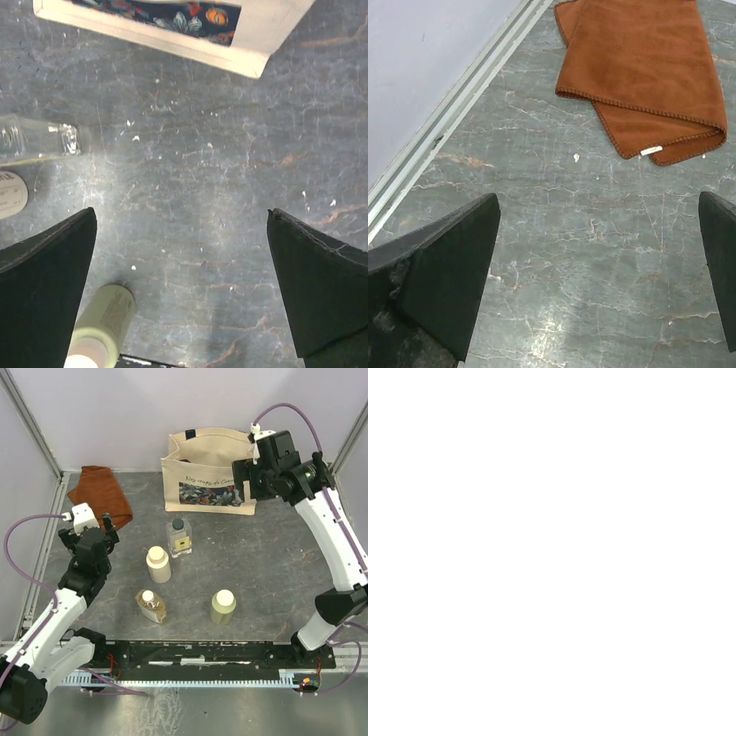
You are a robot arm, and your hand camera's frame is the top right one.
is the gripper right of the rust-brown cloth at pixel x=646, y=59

No.

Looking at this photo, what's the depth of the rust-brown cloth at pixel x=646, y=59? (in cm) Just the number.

43.8

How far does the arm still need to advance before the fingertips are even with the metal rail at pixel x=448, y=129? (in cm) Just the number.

20.7

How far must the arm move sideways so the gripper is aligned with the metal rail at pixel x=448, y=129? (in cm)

left 18.2

